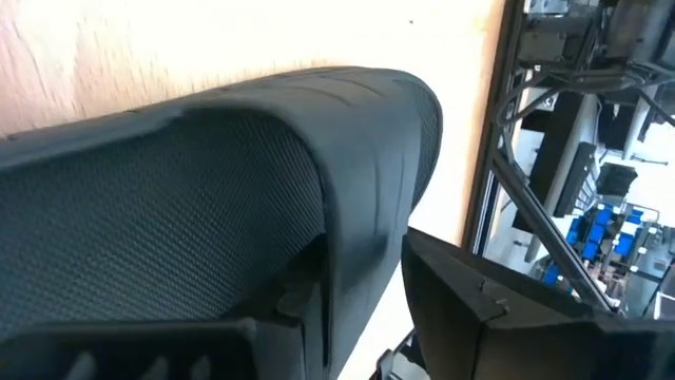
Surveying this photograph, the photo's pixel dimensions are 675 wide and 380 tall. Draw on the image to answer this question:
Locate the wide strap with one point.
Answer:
(211, 181)

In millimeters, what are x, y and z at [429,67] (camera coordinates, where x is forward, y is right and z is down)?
(301, 79, -112)

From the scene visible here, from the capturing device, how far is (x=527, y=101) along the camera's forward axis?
0.459 metres

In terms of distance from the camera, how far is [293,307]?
0.062 metres

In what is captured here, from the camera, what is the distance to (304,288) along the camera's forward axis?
7.0 cm

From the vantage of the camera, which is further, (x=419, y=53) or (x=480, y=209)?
(x=480, y=209)

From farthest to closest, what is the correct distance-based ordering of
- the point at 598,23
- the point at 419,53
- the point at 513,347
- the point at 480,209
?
the point at 480,209 > the point at 598,23 > the point at 419,53 > the point at 513,347

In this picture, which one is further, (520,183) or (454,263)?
(520,183)

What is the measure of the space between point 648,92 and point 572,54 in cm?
8.3

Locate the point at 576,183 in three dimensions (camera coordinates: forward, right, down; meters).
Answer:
(0.678, 0.473, -0.021)

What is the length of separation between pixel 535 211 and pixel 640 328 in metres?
0.466

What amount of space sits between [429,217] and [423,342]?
344 mm

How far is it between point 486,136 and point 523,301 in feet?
1.470

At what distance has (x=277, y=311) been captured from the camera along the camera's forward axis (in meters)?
0.061

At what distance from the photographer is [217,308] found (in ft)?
0.410

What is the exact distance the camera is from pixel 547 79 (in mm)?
412

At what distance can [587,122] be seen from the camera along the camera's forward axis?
746mm

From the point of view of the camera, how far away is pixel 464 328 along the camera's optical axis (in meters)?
0.067
